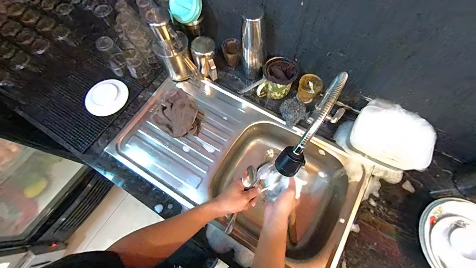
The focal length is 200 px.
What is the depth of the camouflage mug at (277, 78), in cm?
68.0
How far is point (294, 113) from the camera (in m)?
0.646
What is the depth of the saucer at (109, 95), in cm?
72.1
